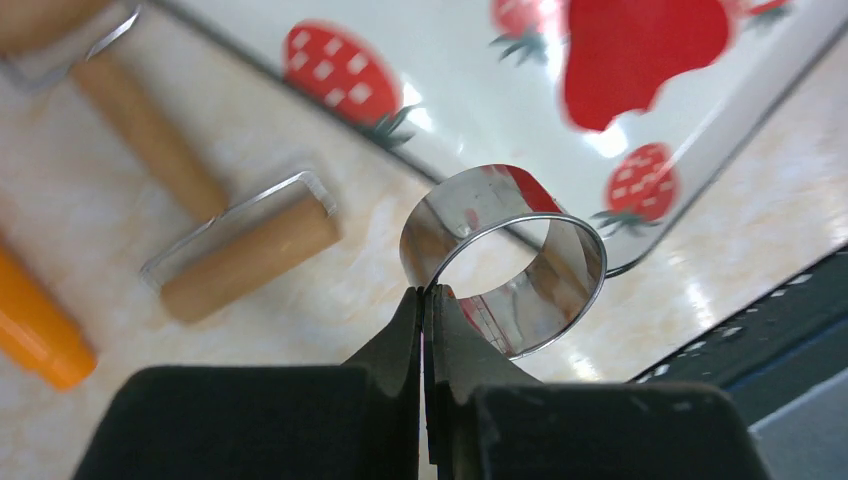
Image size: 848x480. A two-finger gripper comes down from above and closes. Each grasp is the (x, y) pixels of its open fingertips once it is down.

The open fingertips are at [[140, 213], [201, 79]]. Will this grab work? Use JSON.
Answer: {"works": true}

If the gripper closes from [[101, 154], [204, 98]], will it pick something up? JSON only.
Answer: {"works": true}

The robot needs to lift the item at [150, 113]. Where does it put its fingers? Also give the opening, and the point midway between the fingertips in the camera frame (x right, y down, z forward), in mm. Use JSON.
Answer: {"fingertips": [[128, 163], [198, 120]], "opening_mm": 46, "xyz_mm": [-144, -53, 230]}

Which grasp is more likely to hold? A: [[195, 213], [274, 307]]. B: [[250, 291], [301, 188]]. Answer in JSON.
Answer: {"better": "A", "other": "finger_hits_object"}

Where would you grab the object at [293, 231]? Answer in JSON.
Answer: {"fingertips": [[230, 207], [294, 285]]}

